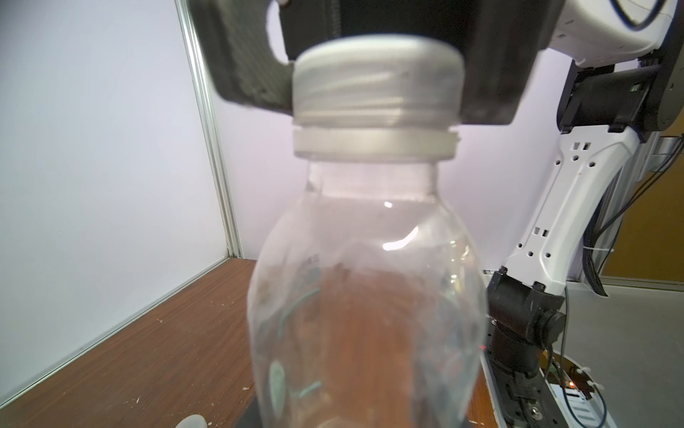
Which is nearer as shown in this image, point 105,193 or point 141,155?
point 105,193

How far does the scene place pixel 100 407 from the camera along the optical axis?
356 millimetres

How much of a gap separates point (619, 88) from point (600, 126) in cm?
3.5

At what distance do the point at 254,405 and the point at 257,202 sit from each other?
72.2 centimetres

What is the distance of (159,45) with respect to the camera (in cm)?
54.5

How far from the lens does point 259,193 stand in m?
0.72

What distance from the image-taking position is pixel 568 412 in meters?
0.31

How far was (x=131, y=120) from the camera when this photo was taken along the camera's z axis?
1.670 feet

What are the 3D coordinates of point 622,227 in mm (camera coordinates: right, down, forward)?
(593, -12, 505)

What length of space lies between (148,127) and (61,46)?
0.16 metres

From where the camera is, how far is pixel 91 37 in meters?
0.44

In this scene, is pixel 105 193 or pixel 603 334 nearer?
pixel 603 334

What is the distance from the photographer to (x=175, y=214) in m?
0.62

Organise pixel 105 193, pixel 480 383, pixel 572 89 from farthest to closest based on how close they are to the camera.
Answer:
pixel 105 193 → pixel 480 383 → pixel 572 89

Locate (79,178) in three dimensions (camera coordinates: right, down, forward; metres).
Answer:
(-0.488, -0.095, 0.442)

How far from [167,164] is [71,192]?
18.7 cm

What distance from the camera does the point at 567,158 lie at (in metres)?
0.28

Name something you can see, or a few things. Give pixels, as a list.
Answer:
- white round cap (378, 81)
- rounded clear bottle (366, 296)
